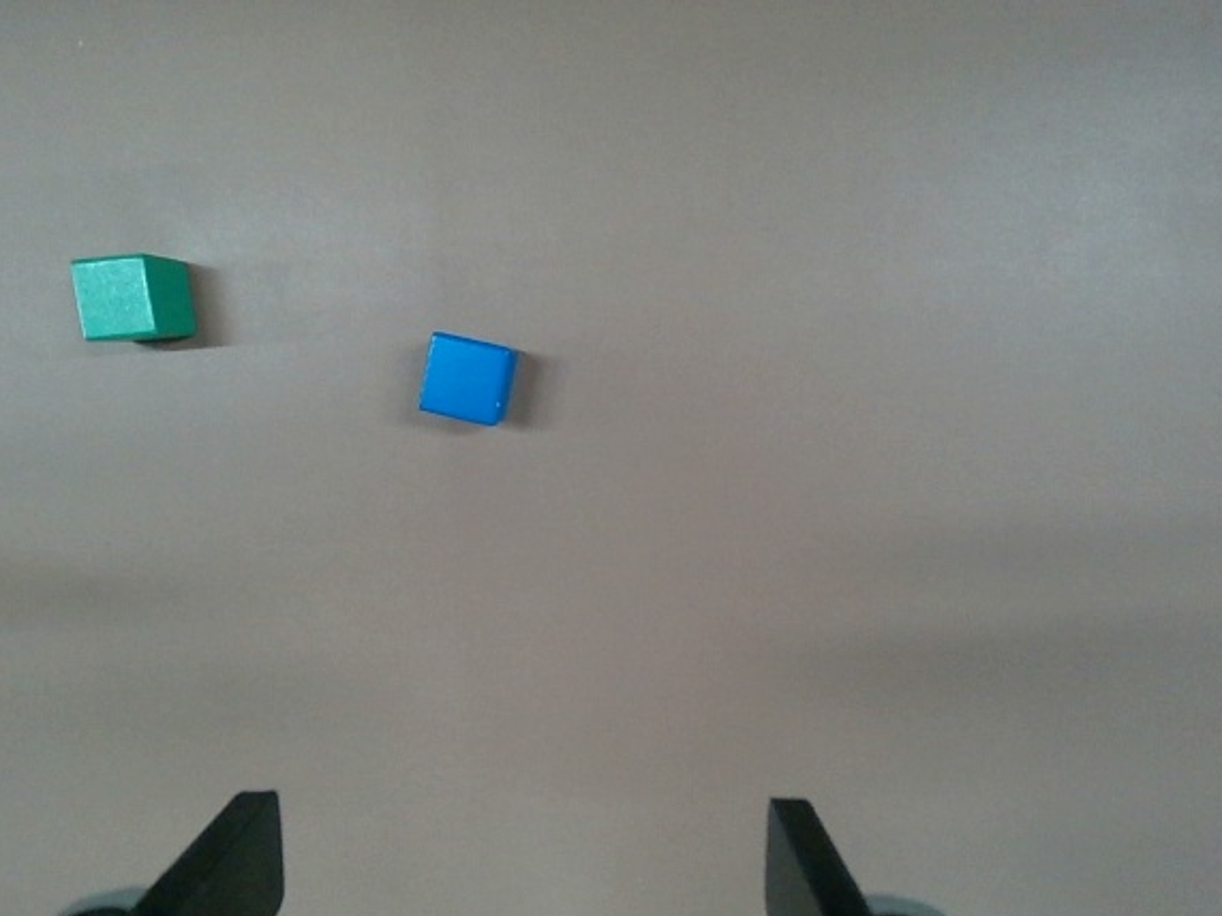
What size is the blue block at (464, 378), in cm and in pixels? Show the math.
True size ≈ 5.5 cm
Edges: (424, 370), (510, 388)
Apparent size = √((510 − 424)² + (388 − 370)²) = 88 px
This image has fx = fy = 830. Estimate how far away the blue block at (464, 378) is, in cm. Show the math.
Depth = focal length × true size ÷ apparent size = 830 × 5.5 ÷ 88 = 51.9 cm
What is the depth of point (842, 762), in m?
0.60
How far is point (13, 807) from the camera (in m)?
0.64
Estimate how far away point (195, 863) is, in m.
0.12
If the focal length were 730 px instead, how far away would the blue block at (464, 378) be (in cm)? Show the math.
Depth = focal length × true size ÷ apparent size = 730 × 5.5 ÷ 88 = 45.6 cm
